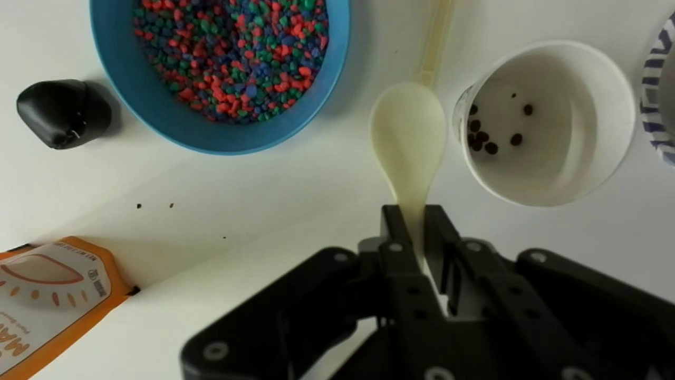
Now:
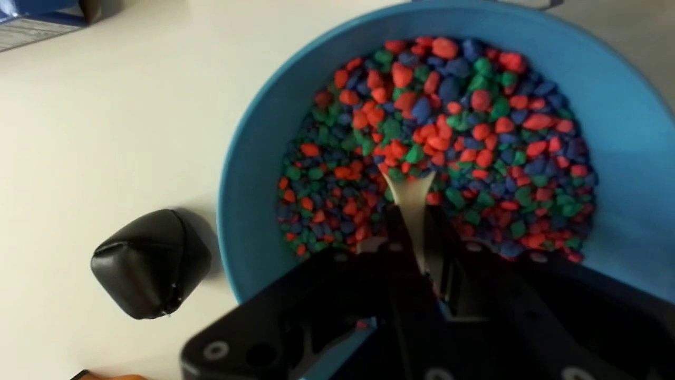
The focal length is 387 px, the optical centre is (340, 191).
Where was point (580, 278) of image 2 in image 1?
on the gripper
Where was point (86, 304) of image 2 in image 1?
[23, 182]
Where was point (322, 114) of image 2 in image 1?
out of view
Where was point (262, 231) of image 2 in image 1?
[128, 50]
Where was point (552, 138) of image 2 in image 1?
out of view
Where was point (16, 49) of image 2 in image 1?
out of view
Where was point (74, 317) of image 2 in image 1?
[15, 197]
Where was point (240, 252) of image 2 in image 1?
[111, 56]
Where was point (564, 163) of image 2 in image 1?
out of view
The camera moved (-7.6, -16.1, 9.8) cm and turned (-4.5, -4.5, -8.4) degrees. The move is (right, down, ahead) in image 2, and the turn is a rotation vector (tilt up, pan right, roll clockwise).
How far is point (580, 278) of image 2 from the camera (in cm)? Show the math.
Same point in image 1: it moves with the camera, so can't triangulate
Depth by eye ≈ 11.0 cm
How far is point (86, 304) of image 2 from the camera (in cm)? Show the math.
Same point in image 1: (23, 182)
Lens distortion: small
Corrected for the turn = (23, 182) rotated by (4.5, 4.5, 8.4) degrees = (75, 111)
Parallax in y = 111 − 304 = -193 px
Pixels from centre = 111 − 191 = -80 px
Depth = (focal length × move down − pixels from centre × move ahead) / parallax = (387 × (-16.1) − (-80) × 9.8) / (-193) = (-6230.7 − (-784)) / (-193) = -5446.7 / (-193) = 28.2 cm
